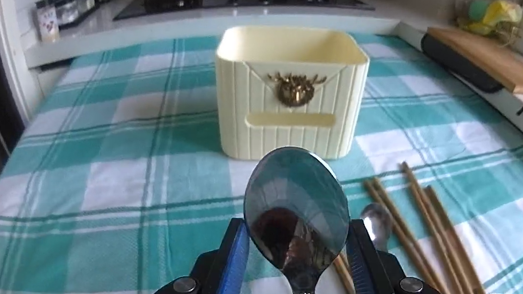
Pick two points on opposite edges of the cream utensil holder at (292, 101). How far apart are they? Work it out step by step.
Actual size ≈ 15.3 cm
Opposite edges: (217, 92), (362, 92)
Size in the image = 362 - 217 = 145 px
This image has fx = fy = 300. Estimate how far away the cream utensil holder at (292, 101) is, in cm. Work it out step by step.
Depth = focal length * actual size / size in the image = 300 * 15.3 / 145 = 31.7 cm
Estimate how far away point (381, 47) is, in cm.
71.2
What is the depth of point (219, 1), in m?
0.760
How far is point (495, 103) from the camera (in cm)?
50.3
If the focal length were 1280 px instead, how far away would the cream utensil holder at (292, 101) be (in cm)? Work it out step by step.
Depth = focal length * actual size / size in the image = 1280 * 15.3 / 145 = 135.1 cm
